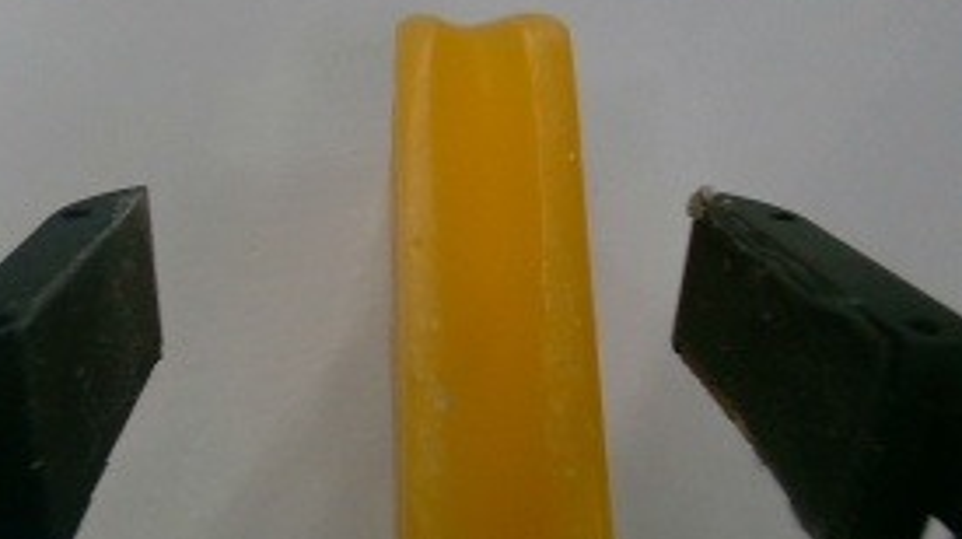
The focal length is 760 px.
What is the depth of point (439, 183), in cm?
12.0
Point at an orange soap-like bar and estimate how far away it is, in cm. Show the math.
Pixel: (501, 460)
Opposite edges: (396, 349), (592, 344)
Size in pixels = √((592 - 396)² + (349 - 344)²) = 196 px
Actual size ≈ 2.9 cm
Depth = focal length · actual size / size in pixels = 760 · 2.9 / 196 = 11.2 cm
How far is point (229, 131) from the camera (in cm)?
19.5
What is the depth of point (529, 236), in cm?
11.7
